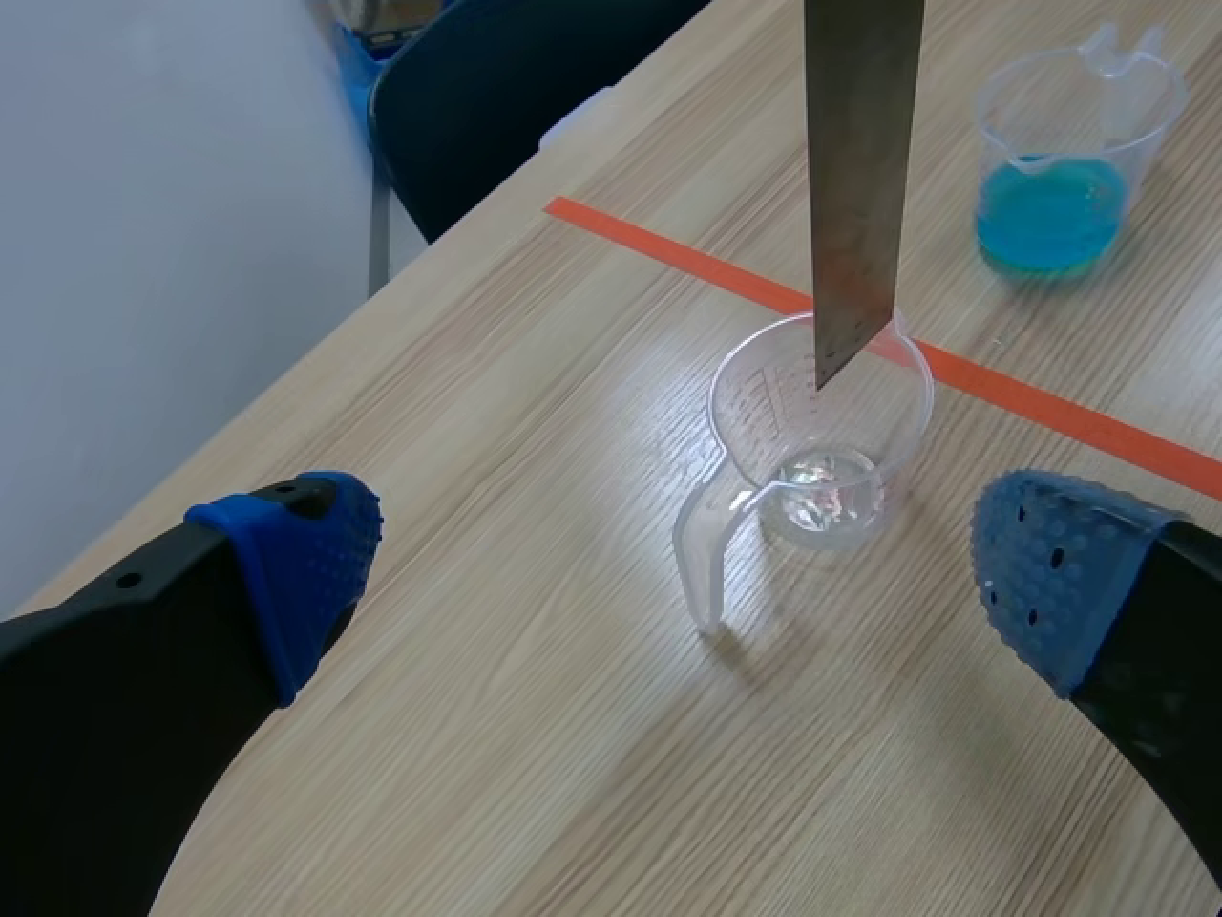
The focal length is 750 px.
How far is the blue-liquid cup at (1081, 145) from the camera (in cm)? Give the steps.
Physical span ≈ 11.7 cm
Edge pixels: (1081, 46), (1081, 272)
Span in pixels = 272 - 46 = 226 px
Distance from the camera = focal length × physical span / span in pixels = 750 × 11.7 / 226 = 38.8 cm
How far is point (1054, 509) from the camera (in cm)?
8.4
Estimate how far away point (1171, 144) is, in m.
0.45
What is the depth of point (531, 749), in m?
0.36
